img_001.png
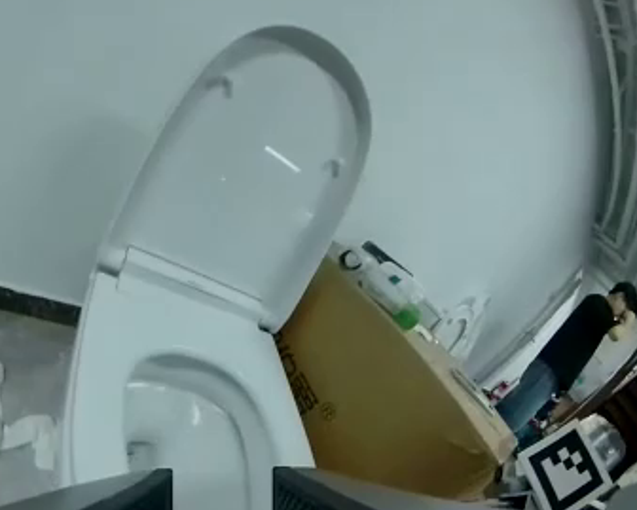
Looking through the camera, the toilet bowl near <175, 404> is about 44.7cm away.
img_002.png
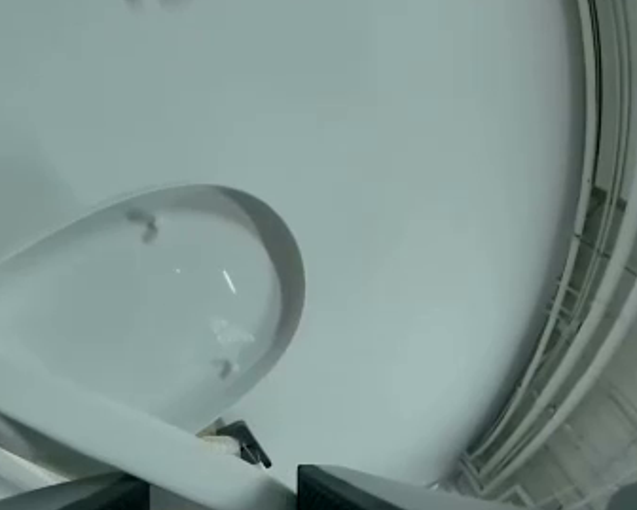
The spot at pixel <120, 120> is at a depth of 43.5cm.
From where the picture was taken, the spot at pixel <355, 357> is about 97.4cm away.
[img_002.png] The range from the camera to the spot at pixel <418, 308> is 103.6cm.
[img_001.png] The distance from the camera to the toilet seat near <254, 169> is 52.5cm.
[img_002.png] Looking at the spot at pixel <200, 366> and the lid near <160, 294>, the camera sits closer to the lid near <160, 294>.
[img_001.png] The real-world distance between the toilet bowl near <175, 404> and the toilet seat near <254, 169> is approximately 47.7cm.
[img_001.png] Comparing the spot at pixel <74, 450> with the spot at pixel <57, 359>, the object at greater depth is the spot at pixel <57, 359>.
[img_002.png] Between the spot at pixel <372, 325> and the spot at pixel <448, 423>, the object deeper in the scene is the spot at pixel <448, 423>.
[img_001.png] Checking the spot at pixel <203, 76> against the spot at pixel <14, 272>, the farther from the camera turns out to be the spot at pixel <14, 272>.
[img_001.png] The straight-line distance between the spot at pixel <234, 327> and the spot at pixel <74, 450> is 37.2cm.
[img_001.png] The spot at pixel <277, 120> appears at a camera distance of 52.2cm.
